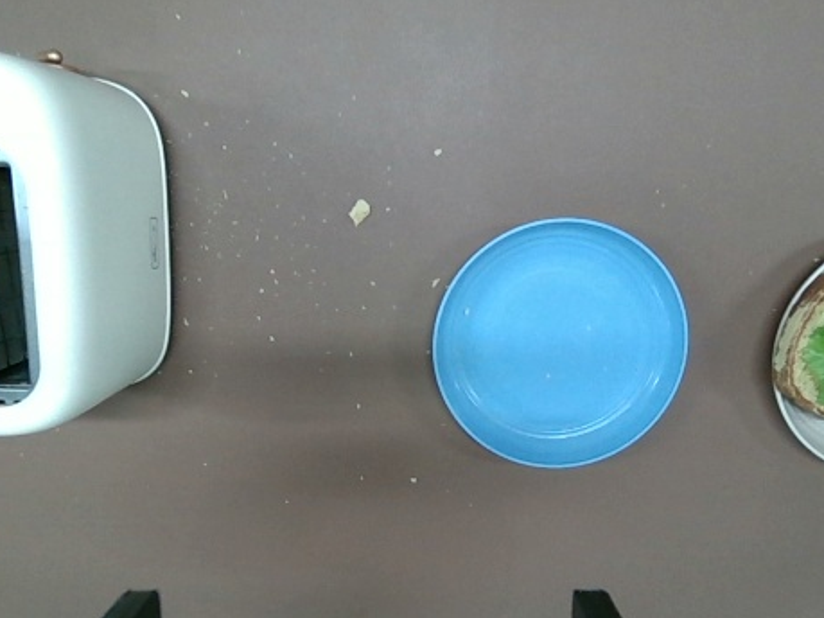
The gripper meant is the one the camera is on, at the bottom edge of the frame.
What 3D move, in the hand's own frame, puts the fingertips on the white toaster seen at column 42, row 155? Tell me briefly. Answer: Go 0.194 m left, 0.145 m up and 0.229 m forward.
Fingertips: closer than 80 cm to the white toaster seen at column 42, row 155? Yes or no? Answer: Yes.
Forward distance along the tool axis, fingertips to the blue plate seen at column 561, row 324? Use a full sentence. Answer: Along the gripper's pointing direction, the blue plate seen at column 561, row 324 lies ahead of the fingertips by 0.395 m.
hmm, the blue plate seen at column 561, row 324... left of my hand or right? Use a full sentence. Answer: Relative to the end effector, the blue plate seen at column 561, row 324 falls on the right.
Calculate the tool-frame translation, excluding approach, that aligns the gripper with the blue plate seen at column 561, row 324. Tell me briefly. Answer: It's 0.127 m right and 0.042 m up.
